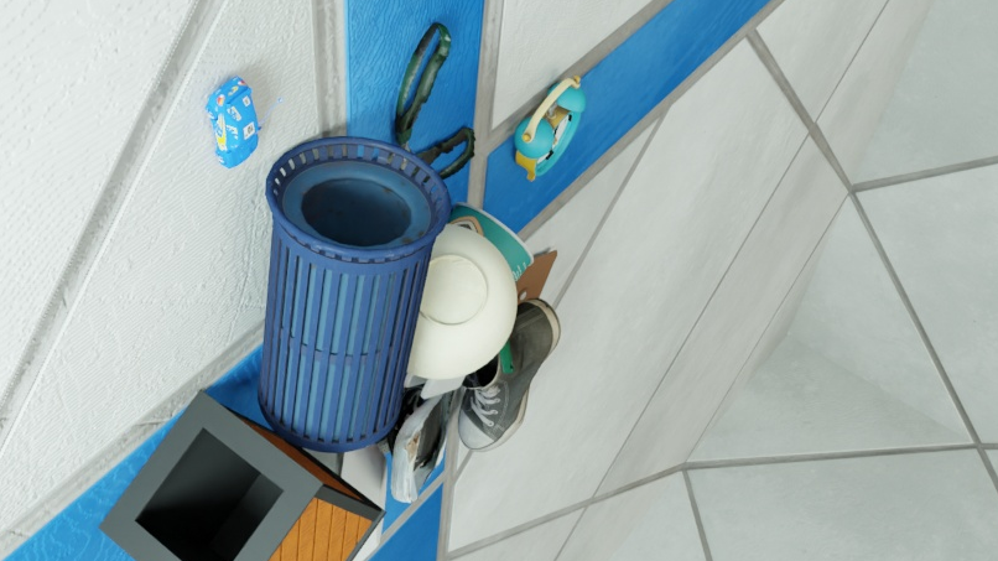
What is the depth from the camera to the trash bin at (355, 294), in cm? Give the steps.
Edge pixels: (353, 136), (343, 453)
Physical size parallel to the image plane ≈ 26.1 cm
Size in pixels = sqrt((353 - 343)^2 + (453 - 136)^2) = 317 px
Focal length ≈ 1140 px
Depth = focal length * physical size / size in pixels = 1140 * 26.1 / 317 = 93.9 cm
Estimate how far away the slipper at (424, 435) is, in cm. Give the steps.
Edge pixels: (434, 382), (402, 503)
Physical size parallel to the image plane ≈ 14.0 cm
Size in pixels = sqrt((434 - 402)^2 + (503 - 382)^2) = 125 px
Depth = focal length * physical size / size in pixels = 1140 * 14.0 / 125 = 127.7 cm
